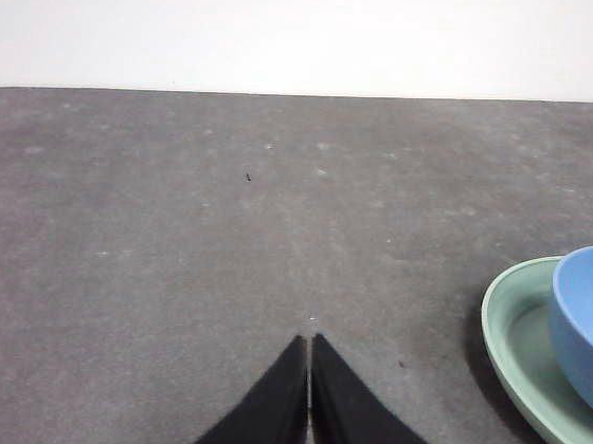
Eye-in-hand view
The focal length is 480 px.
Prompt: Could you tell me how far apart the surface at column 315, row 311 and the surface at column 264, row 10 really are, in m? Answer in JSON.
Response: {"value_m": 0.490}

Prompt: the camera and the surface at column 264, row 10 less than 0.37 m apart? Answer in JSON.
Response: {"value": false}

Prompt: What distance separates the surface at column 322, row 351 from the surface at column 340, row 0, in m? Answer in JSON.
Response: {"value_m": 0.648}

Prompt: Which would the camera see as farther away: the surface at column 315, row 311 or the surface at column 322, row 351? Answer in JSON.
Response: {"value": "surface at column 315, row 311"}

